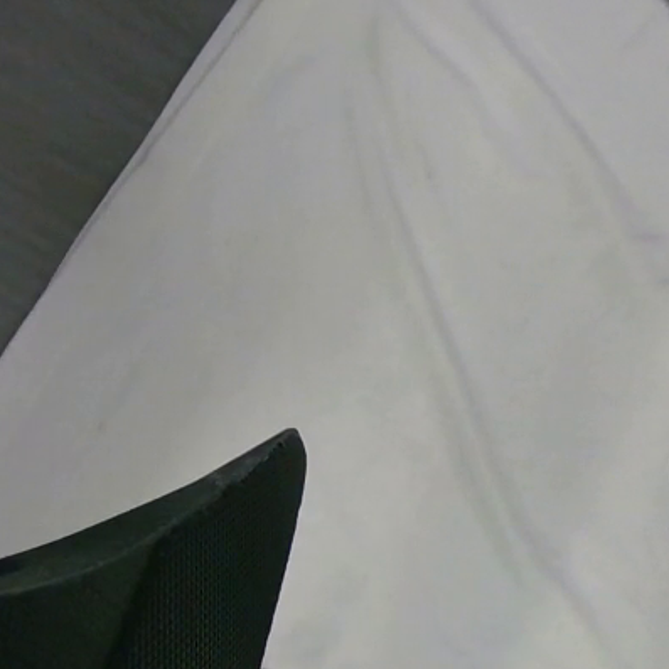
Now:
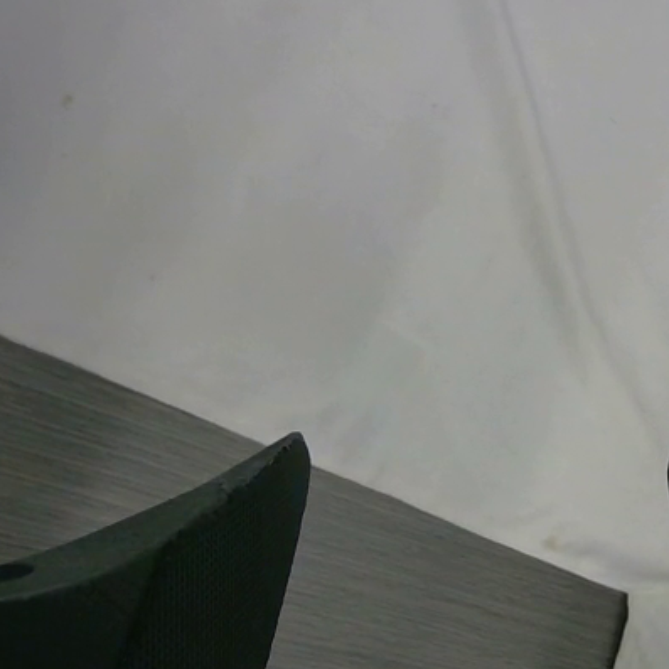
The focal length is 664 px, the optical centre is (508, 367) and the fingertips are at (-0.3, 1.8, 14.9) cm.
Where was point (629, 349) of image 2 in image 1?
[564, 554]
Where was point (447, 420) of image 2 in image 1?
[395, 628]
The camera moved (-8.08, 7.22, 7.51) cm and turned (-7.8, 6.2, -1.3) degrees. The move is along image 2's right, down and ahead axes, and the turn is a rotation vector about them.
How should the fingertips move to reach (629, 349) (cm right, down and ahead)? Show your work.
Same point in image 1: (564, 554)
Lens distortion: small
With the camera's turn undone = (564, 554) rotated by (7.8, -6.2, 1.3) degrees = (488, 459)
Disparity in x = 488 − 629 = -141 px
Pixels from centre = 488 − 508 = -20 px
Depth = (focal length × move right − pixels from centre × move ahead) ÷ disparity = (664 × (-8.08) − (-20) × 7.51) ÷ (-141) = (-5365.12 − (-150.2)) ÷ (-141) = -5214.92 ÷ (-141) = 37.0 cm
Right of the camera = (x − centre x) × depth ÷ focal length = (629 − 508) × 37.0 ÷ 664 = 6.7 cm
Down from the camera = (y − centre y) × depth ÷ focal length = (349 − 367) × 37.0 ÷ 664 = -1.0 cm
Offset = (right, down, depth) − fingertips = (6.7, -1.0, 37.0) − (-0.3, 1.8, 14.9) = (7.0, -2.8, 22.1) cm
Is that point where the fingertips would close? no
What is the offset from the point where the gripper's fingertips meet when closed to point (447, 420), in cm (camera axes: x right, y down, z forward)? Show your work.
Same point in image 1: (395, 628)
Lens distortion: small
With the camera's turn undone = (395, 628) rotated by (7.8, -6.2, 1.3) degrees = (321, 530)
Disparity in x = 321 − 447 = -126 px
Pixels from centre = 321 − 508 = -187 px
Depth = (focal length × move right − pixels from centre × move ahead) ÷ disparity = (664 × (-8.08) − (-187) × 7.51) ÷ (-126) = (-5365.12 − (-1404.37)) ÷ (-126) = -3960.75 ÷ (-126) = 31.4 cm
Right of the camera = (x − centre x) × depth ÷ focal length = (447 − 508) × 31.4 ÷ 664 = -2.9 cm
Down from the camera = (y − centre y) × depth ÷ focal length = (420 − 367) × 31.4 ÷ 664 = 2.5 cm
Offset = (right, down, depth) − fingertips = (-2.9, 2.5, 31.4) − (-0.3, 1.8, 14.9) = (-2.6, 0.7, 16.5) cm
Is that point where the fingertips would close? no
